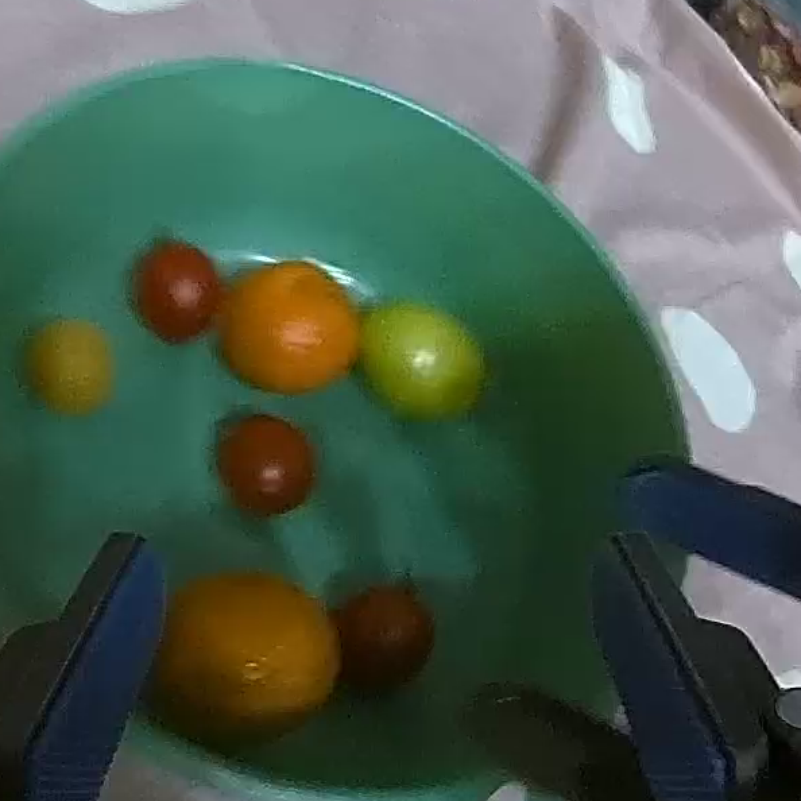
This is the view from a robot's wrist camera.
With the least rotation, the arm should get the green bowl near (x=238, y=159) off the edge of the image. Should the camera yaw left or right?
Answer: right
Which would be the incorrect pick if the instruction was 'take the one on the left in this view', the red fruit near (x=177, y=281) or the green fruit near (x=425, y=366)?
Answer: the green fruit
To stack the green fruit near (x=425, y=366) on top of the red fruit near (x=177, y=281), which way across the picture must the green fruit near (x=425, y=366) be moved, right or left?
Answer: left
